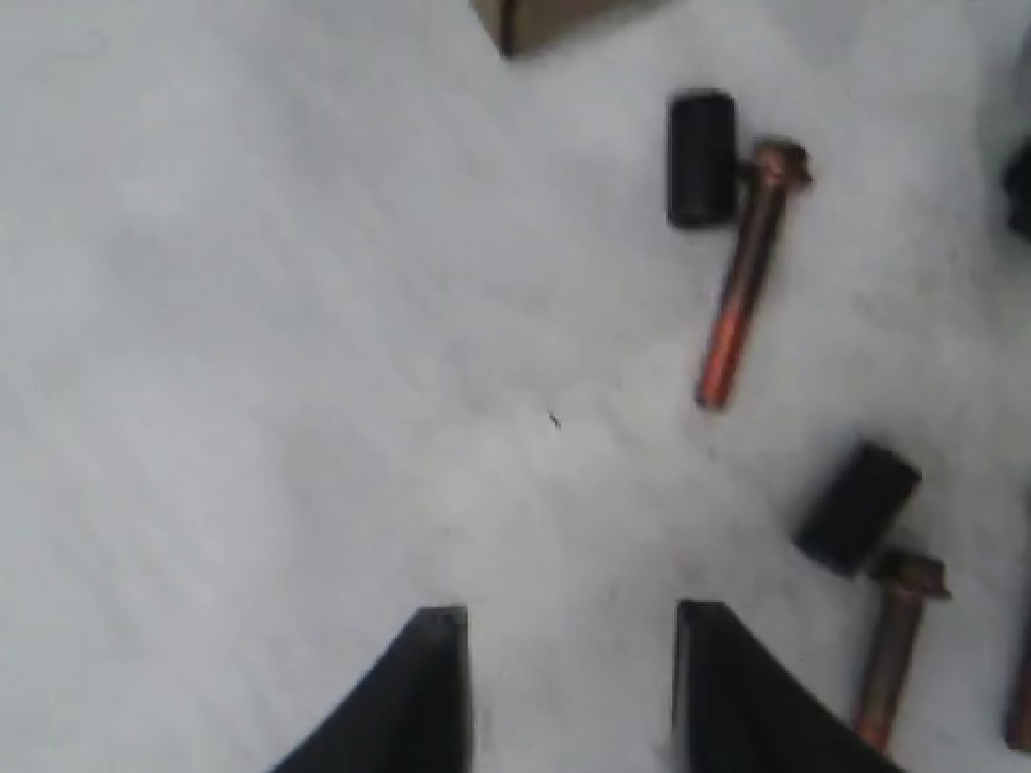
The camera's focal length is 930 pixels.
how wide would u say the sleeve at pixel [704, 160] is
Options: 0.020 meters | 0.062 meters | 0.035 meters
0.020 meters
Range to the sleeve at pixel [704, 160]?
Options: 0.270 meters | 0.487 meters
0.270 meters
Along its longest axis, how long is the sleeve at pixel [704, 160]?
Options: 0.009 meters | 0.018 meters | 0.039 meters
0.039 meters
What depth does the camera see the bolt at pixel [745, 284] at?
Options: 0.269 meters | 0.396 meters
0.269 meters
